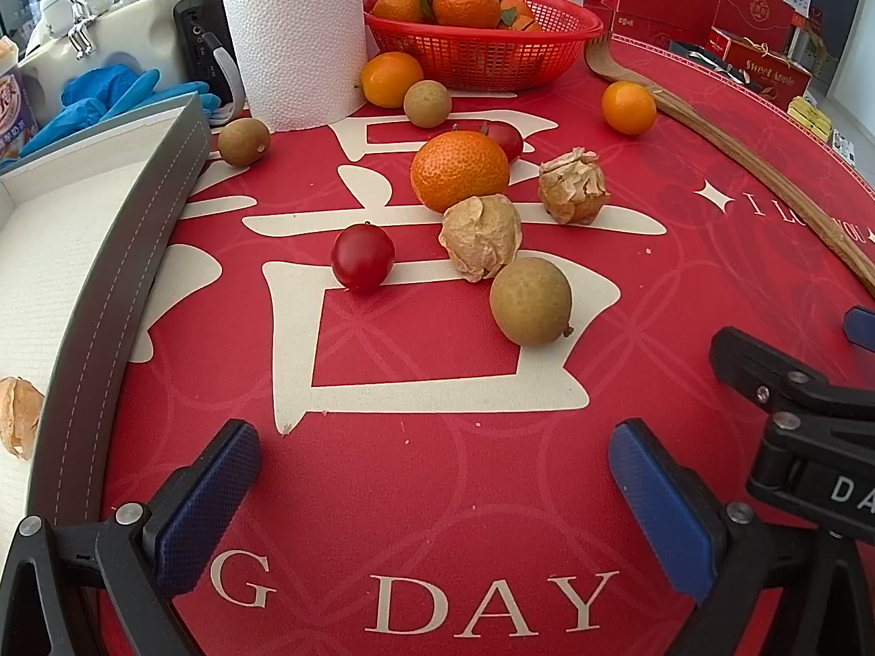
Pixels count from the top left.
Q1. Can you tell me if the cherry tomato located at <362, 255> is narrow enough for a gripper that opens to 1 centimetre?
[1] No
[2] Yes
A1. 1

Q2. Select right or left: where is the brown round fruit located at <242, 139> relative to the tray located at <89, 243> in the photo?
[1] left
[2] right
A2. 2

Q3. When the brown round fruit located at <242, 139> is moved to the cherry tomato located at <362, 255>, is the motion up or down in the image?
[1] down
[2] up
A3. 1

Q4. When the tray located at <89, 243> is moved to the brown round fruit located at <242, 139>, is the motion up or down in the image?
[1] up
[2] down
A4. 1

